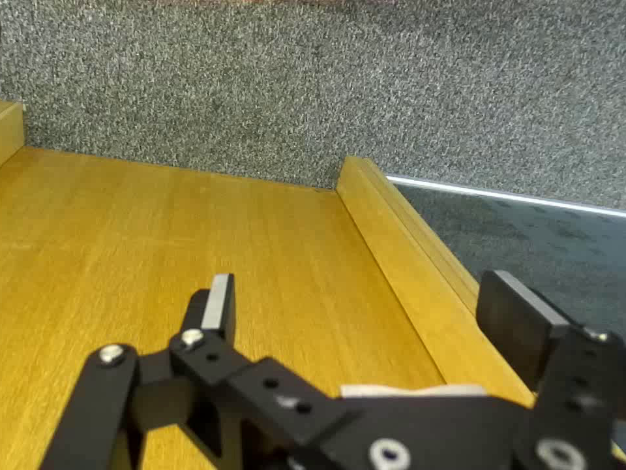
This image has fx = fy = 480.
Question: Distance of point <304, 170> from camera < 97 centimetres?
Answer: no

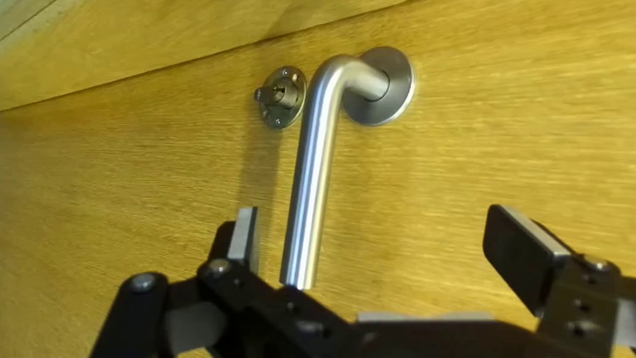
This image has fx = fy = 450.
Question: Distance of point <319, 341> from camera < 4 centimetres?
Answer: no

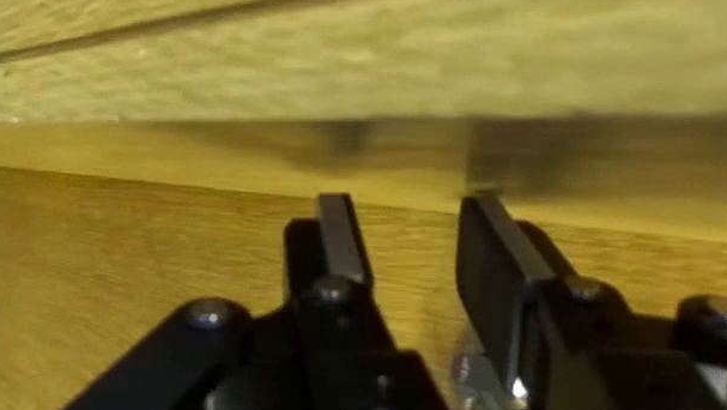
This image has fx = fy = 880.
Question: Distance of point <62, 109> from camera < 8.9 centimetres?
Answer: no

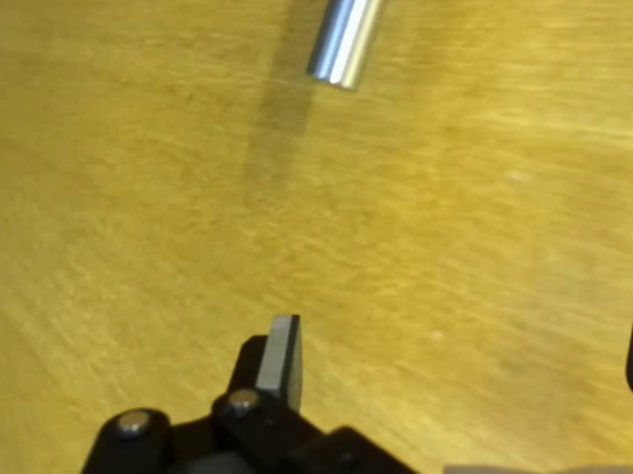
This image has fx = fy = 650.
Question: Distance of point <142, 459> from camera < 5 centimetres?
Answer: no

